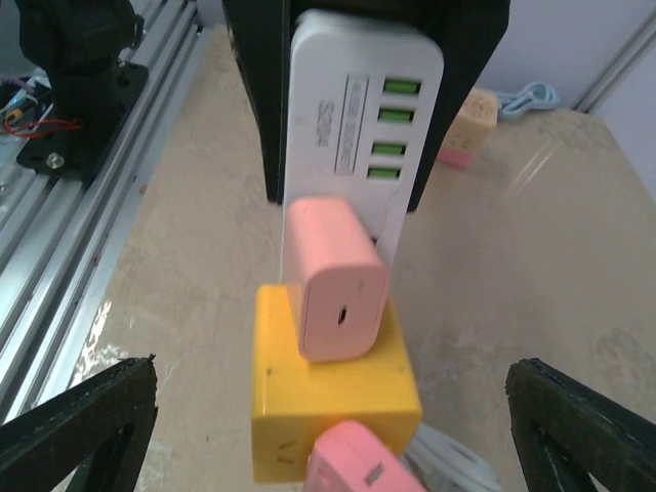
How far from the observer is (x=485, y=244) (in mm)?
471

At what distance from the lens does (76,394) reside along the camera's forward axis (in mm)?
73

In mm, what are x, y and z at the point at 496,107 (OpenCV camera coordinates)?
(204, -165, 483)

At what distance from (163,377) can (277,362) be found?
0.683 feet

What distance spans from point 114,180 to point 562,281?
50.9 centimetres

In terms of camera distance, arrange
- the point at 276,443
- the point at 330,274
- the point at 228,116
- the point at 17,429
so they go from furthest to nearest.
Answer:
the point at 228,116 > the point at 276,443 > the point at 330,274 > the point at 17,429

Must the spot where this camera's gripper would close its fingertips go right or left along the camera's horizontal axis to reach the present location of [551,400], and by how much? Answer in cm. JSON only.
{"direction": "right", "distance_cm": 4.2}

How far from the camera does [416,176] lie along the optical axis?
0.158 meters

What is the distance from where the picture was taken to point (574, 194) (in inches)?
22.57

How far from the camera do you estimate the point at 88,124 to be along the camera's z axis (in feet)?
1.382

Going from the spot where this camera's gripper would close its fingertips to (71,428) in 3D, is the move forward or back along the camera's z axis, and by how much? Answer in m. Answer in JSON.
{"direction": "back", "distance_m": 0.030}

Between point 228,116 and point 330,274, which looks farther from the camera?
point 228,116

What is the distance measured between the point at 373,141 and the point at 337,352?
7.4 centimetres

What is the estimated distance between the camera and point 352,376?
0.451 ft

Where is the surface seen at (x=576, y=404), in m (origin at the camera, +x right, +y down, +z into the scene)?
(0.044, 0.028, 0.070)

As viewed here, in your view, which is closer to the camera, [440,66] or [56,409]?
[56,409]

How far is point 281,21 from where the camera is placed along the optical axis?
0.125 m

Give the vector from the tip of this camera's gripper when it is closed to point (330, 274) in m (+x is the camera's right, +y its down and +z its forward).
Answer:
(0.000, -0.024, 0.021)

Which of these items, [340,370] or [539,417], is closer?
[539,417]

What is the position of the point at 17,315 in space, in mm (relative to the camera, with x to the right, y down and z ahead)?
(-245, 56, 313)

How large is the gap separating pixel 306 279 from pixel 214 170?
0.357 meters

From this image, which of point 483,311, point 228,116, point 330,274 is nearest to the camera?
point 330,274

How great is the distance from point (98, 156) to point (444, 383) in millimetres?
402

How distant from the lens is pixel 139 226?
0.379 m

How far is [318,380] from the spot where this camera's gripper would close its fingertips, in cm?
4.2

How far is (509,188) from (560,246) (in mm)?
101

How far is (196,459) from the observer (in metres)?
0.279
